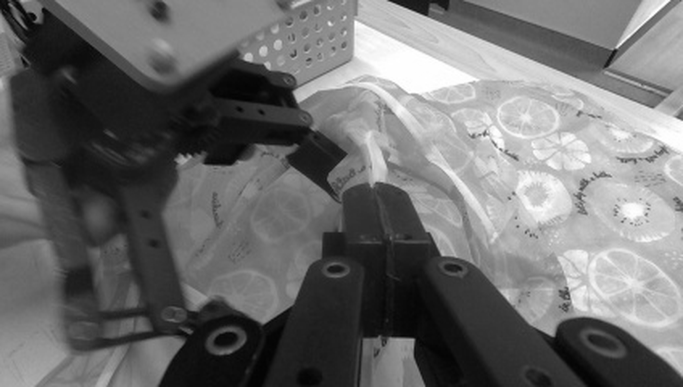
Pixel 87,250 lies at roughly 10.5 cm from the camera.
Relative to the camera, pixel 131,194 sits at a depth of 11.6 cm.
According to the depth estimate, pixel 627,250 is 21.7 cm from the camera.
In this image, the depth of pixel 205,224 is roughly 24.5 cm.
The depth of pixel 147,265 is 11.0 cm.
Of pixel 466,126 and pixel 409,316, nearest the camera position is pixel 409,316.
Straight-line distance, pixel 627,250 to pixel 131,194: 27.1 cm.
